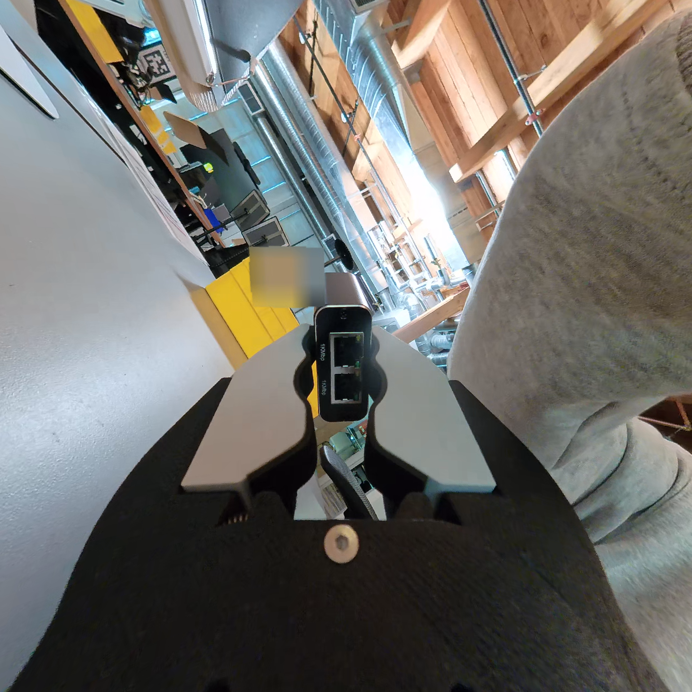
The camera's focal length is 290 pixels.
- How far does the camera sit from the grey sleeve at 584,299?
A: 17.5 cm B: 5.2 cm C: 9.5 cm D: 2.8 cm
- C
- How far does the camera sit from the switch at 342,371?
A: 57.2 cm B: 20.6 cm C: 34.3 cm D: 12.4 cm
- D
- How far does the camera sit from point 477,72?
A: 174.4 cm B: 262.1 cm
- B
- How far does the camera sit from the grey table at 86,337?
A: 7.6 cm B: 12.9 cm C: 21.9 cm
- B
